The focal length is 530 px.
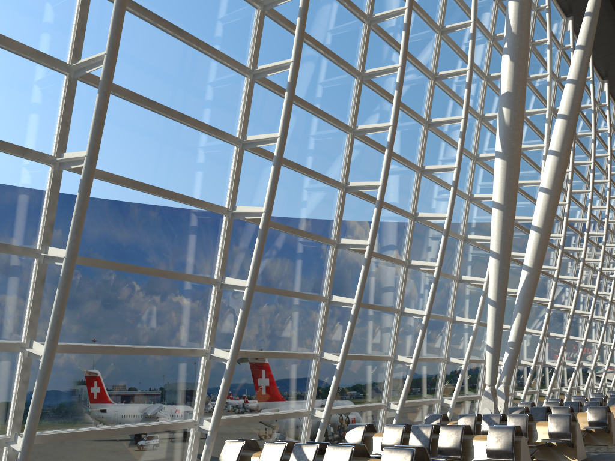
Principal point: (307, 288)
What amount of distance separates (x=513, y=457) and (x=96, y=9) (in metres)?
8.28

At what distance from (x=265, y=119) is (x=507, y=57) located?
6415 mm

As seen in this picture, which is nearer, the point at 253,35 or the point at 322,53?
the point at 253,35

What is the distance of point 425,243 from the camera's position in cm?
1304

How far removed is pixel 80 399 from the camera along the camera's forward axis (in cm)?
686

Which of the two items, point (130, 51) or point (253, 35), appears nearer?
point (130, 51)

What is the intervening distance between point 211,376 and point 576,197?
19103 mm

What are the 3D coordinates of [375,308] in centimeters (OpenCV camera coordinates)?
(149, 46, 1156)

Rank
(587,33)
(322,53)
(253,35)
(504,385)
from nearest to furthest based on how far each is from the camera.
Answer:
(253,35) → (322,53) → (504,385) → (587,33)

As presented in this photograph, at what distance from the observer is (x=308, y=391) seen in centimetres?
1026

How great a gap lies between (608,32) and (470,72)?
11.8 m

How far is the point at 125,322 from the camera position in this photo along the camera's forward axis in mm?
7235

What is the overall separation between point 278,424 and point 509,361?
23.0 feet

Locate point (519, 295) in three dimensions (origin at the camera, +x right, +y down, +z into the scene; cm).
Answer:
(561, 19, 1402)

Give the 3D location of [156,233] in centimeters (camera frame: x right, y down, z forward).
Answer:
(-213, -77, 746)

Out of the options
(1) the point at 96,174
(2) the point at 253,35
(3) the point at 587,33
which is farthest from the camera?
(3) the point at 587,33

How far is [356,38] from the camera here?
10.3m

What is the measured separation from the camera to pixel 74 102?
254 inches

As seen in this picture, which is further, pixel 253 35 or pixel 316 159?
pixel 316 159

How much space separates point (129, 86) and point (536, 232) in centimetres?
1121

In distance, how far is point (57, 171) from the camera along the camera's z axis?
6.30 m

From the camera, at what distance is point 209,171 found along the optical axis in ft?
26.3

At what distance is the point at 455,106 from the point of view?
44.3ft
